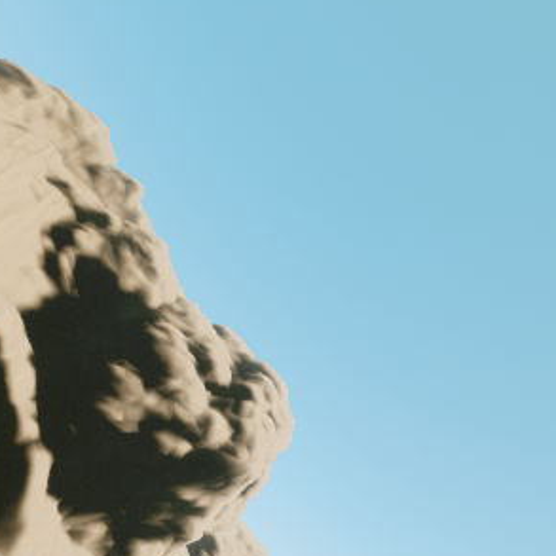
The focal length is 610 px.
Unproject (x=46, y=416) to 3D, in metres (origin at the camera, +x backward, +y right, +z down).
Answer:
(-28.88, -10.92, 6.33)

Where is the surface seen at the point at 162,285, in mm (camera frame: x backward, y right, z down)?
(-40638, -7881, 336)

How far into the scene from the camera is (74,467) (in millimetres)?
29936

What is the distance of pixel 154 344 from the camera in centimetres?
3523

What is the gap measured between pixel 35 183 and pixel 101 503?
60.1ft

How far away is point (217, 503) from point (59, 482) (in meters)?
9.70

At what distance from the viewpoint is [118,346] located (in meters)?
33.6

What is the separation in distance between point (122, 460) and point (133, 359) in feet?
16.8

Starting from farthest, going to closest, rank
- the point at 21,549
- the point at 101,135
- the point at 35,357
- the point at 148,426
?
the point at 101,135
the point at 148,426
the point at 35,357
the point at 21,549

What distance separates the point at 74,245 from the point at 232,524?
75.4 ft

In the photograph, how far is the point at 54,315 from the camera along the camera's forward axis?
33780mm

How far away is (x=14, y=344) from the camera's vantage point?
27.1 metres

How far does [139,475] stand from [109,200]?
67.3ft

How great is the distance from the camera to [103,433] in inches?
1209

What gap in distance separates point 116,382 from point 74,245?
9.95 meters

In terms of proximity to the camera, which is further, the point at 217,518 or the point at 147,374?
the point at 217,518

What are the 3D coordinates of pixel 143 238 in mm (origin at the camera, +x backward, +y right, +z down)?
(-41351, -9366, -2888)

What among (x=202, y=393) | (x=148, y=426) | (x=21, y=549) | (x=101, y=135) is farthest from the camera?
(x=101, y=135)

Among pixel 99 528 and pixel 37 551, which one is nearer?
pixel 37 551

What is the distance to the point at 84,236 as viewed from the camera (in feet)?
122

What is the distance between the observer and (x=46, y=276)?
113 ft

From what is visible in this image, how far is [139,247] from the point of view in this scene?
40589mm

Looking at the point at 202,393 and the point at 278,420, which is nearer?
the point at 202,393
